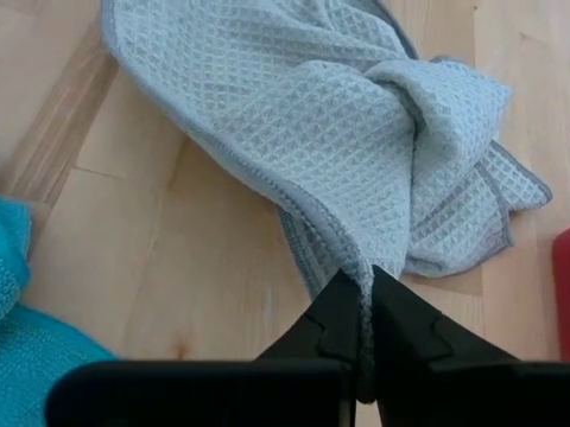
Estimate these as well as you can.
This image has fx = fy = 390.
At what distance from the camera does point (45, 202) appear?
~185mm

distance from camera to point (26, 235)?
~165mm

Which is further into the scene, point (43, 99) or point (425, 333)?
point (43, 99)

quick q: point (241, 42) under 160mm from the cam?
no

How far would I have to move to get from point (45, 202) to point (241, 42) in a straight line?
~129mm

